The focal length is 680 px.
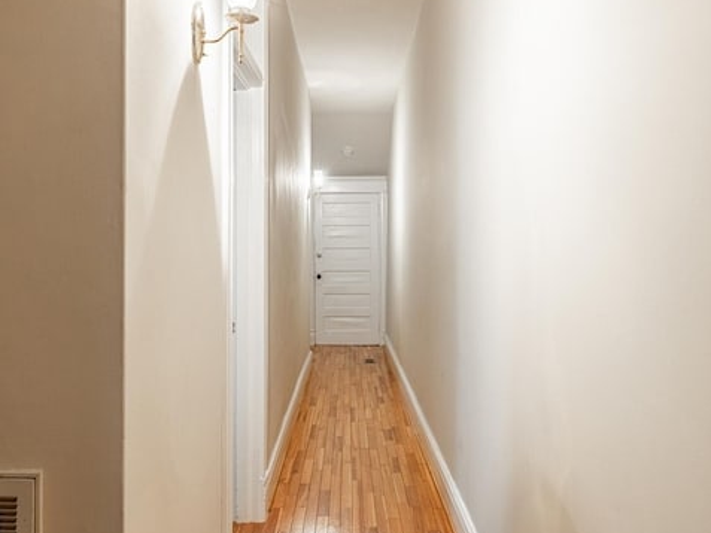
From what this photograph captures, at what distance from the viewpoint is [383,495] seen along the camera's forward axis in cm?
342

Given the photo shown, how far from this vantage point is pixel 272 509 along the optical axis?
320 cm

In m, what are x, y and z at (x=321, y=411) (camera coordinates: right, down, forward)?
(-0.26, 1.09, 5.11)

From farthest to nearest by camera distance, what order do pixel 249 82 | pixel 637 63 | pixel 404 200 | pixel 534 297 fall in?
pixel 404 200, pixel 249 82, pixel 534 297, pixel 637 63

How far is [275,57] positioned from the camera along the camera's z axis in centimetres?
369

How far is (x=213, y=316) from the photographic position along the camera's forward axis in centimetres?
203

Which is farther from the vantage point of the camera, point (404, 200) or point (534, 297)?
point (404, 200)

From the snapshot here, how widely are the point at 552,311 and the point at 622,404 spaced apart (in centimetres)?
42

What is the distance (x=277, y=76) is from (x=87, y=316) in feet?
9.66

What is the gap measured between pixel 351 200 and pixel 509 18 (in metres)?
6.37

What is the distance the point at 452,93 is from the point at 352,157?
16.5 ft

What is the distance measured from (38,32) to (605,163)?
106cm

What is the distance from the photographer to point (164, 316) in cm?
144

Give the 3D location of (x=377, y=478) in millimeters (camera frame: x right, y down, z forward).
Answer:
(116, 1128, 3654)

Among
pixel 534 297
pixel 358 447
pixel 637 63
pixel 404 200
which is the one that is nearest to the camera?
pixel 637 63

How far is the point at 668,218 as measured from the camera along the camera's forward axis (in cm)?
106

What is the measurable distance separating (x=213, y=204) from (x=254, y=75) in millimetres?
1179

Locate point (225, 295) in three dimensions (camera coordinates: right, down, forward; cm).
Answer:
(-42, 9, 220)

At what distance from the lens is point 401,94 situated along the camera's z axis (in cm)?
606

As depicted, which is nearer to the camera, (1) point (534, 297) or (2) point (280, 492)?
(1) point (534, 297)

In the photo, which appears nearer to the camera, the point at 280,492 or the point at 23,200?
the point at 23,200

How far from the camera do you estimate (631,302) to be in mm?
1197

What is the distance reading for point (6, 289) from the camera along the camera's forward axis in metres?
1.17
